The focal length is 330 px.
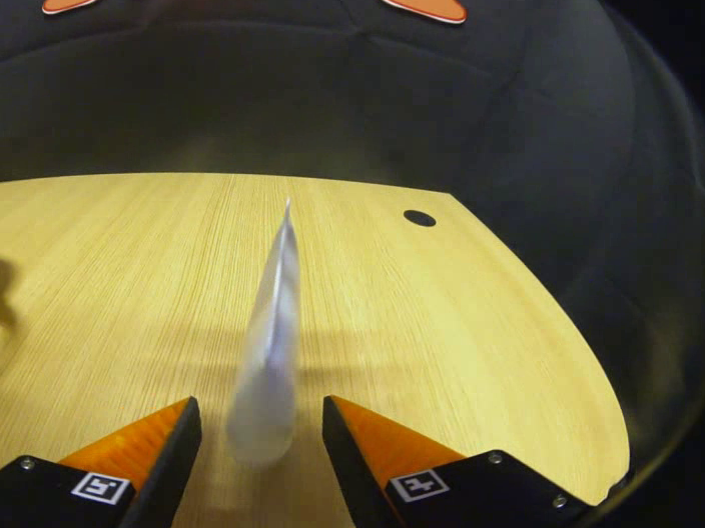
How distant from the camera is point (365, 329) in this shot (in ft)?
0.925

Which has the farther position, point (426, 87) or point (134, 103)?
point (426, 87)

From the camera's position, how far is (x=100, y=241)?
0.285m

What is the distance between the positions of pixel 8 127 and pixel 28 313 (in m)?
0.473

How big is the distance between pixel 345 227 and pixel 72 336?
0.348 metres

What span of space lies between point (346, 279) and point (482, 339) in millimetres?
162

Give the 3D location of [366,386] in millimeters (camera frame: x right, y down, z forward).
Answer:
(16, 106, 233)

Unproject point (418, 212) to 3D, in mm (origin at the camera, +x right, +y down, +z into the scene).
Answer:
(111, -94, 518)

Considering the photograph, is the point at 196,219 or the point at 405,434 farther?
the point at 196,219

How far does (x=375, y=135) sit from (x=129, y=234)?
1.373 feet

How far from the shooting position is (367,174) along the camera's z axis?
564 mm

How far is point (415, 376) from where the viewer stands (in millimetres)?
251

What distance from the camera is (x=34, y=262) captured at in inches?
8.81

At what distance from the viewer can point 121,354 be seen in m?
0.187

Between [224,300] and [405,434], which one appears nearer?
[405,434]

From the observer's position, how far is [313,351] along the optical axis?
0.249 m

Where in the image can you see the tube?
(271, 348)

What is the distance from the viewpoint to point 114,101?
1.103 feet
